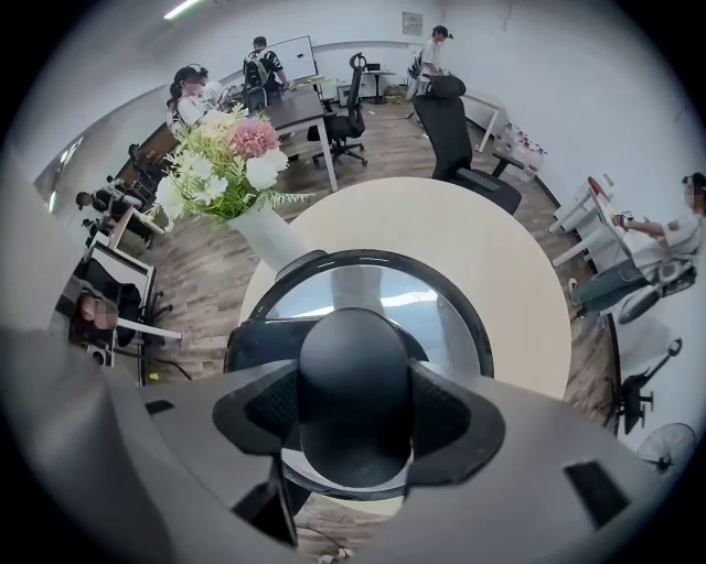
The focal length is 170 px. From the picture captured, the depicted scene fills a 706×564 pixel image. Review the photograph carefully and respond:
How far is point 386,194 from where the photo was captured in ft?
1.697

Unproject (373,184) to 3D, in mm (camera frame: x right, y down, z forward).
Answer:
(64, -345, 543)

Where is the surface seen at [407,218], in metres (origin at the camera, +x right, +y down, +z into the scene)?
(0.157, -0.188, 0.470)

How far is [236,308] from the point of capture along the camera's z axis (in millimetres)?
1208

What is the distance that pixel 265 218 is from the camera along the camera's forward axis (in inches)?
9.28

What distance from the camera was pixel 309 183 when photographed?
1.728 m

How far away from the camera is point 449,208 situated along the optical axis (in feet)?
1.543

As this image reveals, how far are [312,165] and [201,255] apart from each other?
5.743 ft

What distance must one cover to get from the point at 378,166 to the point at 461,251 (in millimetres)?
1817

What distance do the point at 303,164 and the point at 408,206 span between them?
2120 millimetres

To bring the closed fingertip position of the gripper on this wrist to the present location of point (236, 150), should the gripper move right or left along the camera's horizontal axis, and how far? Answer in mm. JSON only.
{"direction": "left", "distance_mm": 128}

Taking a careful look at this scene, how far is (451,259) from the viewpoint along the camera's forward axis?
404mm

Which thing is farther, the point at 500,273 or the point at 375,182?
the point at 375,182

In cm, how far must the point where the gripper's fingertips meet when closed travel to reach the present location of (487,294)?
42.3

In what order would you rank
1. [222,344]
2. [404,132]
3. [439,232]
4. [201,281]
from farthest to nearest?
[404,132] > [201,281] > [222,344] > [439,232]

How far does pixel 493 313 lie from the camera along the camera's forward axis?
33.8 centimetres

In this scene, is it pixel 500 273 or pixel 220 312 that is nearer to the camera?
pixel 500 273

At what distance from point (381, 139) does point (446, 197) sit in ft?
7.711

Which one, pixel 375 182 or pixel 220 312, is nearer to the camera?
pixel 375 182

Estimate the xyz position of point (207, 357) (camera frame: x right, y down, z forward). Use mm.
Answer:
(-1265, 659, 1067)

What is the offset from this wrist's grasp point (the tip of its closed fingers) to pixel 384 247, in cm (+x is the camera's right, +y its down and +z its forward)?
(8.5, -14.4, 33.3)

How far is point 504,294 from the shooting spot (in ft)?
1.151

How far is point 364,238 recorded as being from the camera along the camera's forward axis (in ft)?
1.498

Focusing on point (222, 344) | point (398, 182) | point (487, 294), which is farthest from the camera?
point (222, 344)

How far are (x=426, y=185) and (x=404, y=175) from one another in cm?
142.1

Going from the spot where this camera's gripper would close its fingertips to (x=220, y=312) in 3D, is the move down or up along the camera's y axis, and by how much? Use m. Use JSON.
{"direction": "down", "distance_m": 0.225}

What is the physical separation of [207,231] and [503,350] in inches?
105.40
